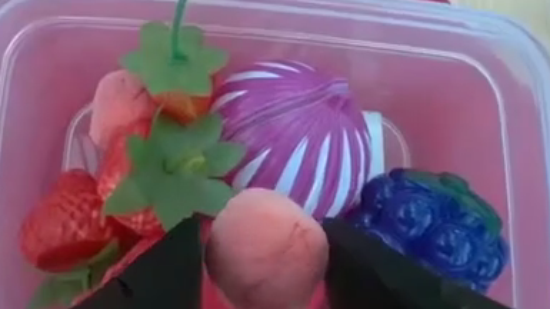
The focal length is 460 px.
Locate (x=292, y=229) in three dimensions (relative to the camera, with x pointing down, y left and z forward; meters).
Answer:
(0.015, -0.003, 0.095)

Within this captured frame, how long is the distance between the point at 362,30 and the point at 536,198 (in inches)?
2.86

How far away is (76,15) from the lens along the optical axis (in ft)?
0.40

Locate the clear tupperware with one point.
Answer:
(20, 70)

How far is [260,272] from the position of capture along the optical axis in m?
0.09

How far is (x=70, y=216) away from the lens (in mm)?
125

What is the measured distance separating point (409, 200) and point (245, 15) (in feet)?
0.23

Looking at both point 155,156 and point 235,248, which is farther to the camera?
point 155,156

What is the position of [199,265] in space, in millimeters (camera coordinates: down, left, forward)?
(21, 15, 88)

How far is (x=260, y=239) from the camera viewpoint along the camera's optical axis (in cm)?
9.2

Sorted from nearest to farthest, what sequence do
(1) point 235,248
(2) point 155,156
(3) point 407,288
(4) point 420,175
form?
(3) point 407,288
(1) point 235,248
(2) point 155,156
(4) point 420,175

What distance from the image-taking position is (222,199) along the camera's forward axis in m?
0.12

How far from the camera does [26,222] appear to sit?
0.408ft

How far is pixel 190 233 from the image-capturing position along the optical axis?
0.306ft

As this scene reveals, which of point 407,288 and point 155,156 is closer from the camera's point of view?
point 407,288

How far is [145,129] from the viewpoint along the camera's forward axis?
0.12m

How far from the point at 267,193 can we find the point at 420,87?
3.79 inches

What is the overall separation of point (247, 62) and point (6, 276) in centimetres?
9.3
